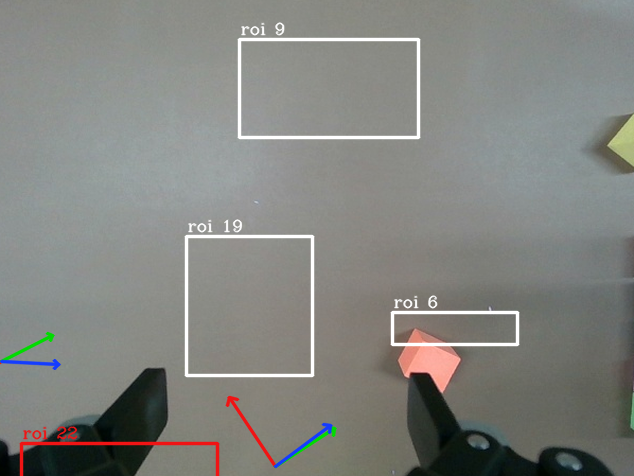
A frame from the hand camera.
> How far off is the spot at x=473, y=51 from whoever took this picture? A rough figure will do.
Close to 608 millimetres.
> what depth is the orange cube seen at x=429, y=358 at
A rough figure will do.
The camera is 597 millimetres from the orange cube seen at x=429, y=358.
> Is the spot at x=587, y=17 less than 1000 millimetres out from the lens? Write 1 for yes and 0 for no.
1
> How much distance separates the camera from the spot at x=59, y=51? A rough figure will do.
Somewhere near 625 millimetres.
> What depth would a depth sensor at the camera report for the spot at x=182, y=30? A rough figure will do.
Estimated at 617 millimetres.
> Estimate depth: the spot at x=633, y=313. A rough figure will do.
The camera is 638 millimetres from the spot at x=633, y=313.
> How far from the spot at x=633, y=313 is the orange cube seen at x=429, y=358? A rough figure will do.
~337 millimetres
